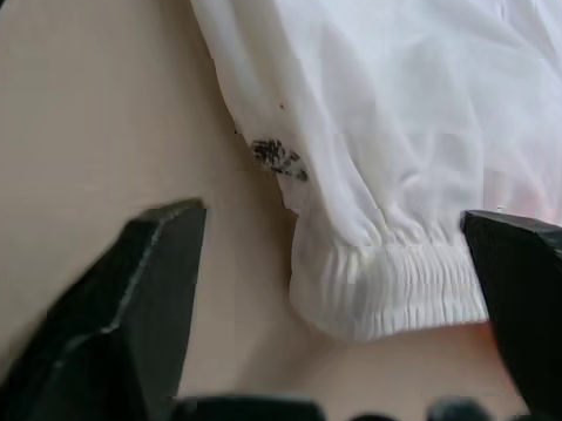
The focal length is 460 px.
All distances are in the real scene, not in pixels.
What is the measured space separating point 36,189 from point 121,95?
0.031m

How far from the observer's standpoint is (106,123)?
11.3 centimetres

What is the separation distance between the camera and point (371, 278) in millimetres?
117

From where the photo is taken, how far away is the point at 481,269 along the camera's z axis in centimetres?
9.3

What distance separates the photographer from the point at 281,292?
0.125 meters

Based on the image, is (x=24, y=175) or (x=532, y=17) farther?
(x=532, y=17)

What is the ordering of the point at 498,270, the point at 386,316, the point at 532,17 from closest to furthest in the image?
the point at 498,270 < the point at 386,316 < the point at 532,17

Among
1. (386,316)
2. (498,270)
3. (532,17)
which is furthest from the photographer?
(532,17)

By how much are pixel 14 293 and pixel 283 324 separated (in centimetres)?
6.2

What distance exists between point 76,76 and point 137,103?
0.015 metres

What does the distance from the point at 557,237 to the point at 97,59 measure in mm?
108

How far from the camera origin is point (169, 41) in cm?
12.6

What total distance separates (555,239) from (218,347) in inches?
3.01

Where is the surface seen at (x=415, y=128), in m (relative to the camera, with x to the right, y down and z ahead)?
(0.041, -0.025, 0.140)

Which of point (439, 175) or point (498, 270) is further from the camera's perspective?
point (439, 175)

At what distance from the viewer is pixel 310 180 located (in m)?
0.117

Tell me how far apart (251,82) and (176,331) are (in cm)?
6.9

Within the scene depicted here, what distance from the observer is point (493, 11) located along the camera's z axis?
0.224 metres

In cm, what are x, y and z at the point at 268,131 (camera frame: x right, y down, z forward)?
(-0.3, -2.1, 12.1)

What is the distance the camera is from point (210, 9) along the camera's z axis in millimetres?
124

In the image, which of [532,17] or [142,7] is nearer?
[142,7]

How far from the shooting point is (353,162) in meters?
0.122

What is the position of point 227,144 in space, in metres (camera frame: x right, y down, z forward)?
(-0.015, -0.018, 0.127)
